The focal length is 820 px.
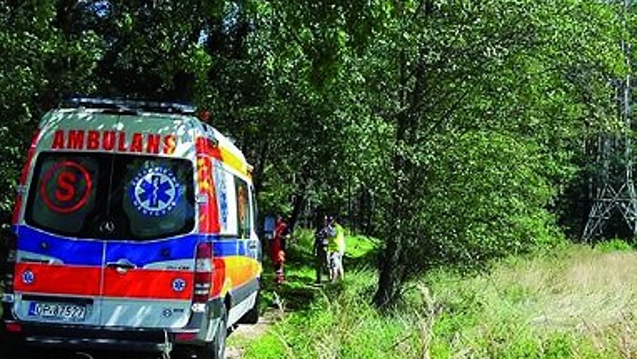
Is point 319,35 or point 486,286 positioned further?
point 486,286

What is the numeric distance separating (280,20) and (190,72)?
566cm

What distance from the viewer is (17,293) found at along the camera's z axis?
7914 millimetres

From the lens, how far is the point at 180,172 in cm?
819

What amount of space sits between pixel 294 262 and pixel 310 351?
691 inches

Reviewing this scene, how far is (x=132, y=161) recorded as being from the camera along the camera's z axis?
321 inches

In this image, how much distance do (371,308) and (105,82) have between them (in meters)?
6.74

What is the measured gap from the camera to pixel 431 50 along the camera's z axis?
13.6 m

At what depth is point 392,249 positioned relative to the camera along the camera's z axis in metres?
14.7

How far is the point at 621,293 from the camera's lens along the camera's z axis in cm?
1606

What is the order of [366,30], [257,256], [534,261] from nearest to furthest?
[366,30] < [257,256] < [534,261]

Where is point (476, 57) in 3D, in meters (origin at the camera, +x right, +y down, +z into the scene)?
(2.63, -2.03, 13.66)

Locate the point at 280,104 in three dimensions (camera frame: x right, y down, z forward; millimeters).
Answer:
(-693, -1391, 15231)

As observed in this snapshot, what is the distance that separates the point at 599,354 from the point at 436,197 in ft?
20.5

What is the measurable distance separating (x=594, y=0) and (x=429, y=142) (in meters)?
4.09

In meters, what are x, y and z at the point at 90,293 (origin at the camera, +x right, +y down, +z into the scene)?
(-2.17, 1.08, 7.92)

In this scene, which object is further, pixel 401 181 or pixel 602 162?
pixel 602 162

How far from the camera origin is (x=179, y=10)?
47.7ft

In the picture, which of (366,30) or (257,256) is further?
(257,256)

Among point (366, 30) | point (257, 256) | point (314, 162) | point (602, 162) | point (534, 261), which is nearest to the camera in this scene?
point (366, 30)

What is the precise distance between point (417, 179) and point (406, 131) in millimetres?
939

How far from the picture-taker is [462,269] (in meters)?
14.5

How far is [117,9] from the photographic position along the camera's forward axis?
15067 millimetres
